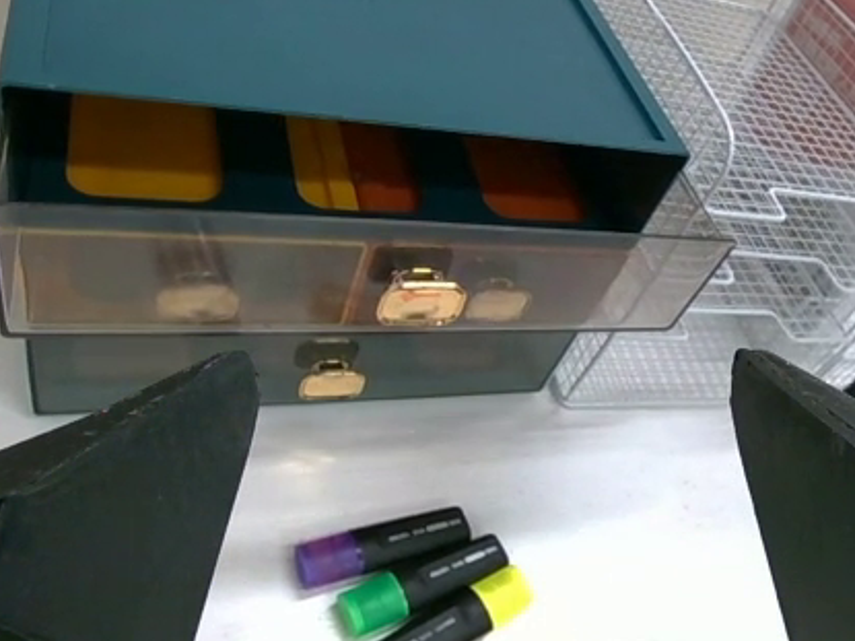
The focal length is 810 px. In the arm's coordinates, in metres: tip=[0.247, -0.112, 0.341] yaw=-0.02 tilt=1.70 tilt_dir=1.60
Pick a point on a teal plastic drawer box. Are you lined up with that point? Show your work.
Teal plastic drawer box: pixel (308, 3)
Spot straight below the gripper: below the image
Gap right in the image ≈ -0.074 m
Gap up in the image ≈ 0.301 m
Image right, in the arm's axes = (cos(yaw), sin(yaw)) = (cos(-0.02), sin(-0.02)) = (1.000, -0.020)
Image up, in the arm's axes = (-sin(yaw), cos(yaw)) = (0.020, 1.000)
Move = gap right × image right + gap up × image up = -0.074 × (1.000, -0.020) + 0.301 × (0.020, 1.000) = (-0.068, 0.302) m
Target = tip + move = (0.247, -0.112) + (-0.068, 0.302) = (0.179, 0.190) m
Length of the move = √((-0.068)² + 0.302²) = 0.310 m
Lined up (within 0.02 m)? 0.310 ≥ 0.02, so no
